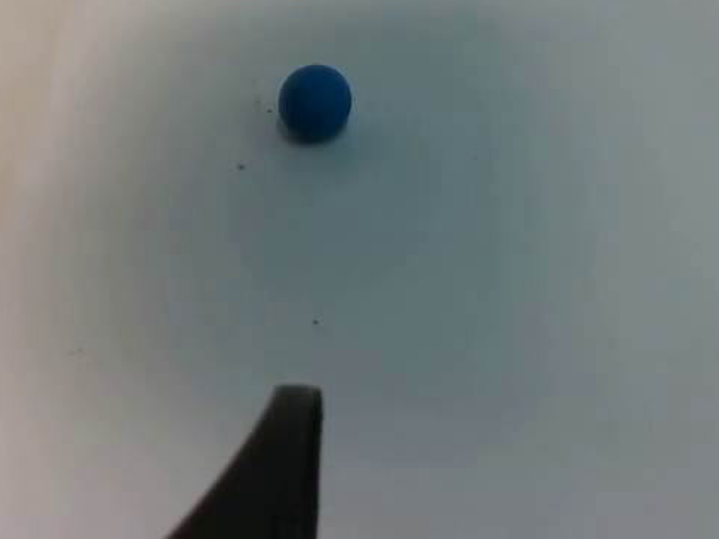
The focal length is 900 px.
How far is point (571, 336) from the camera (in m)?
0.429
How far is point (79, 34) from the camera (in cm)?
60.1
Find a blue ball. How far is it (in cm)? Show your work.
Pixel: (315, 94)
Opposite edges: (315, 65), (315, 141)
Size in the image = 141 − 65 = 76 px
Physical size ≈ 4.3 cm
Depth = focal length × physical size ÷ size in the image = 900 × 4.3 ÷ 76 = 50.9 cm
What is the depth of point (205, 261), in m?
0.471
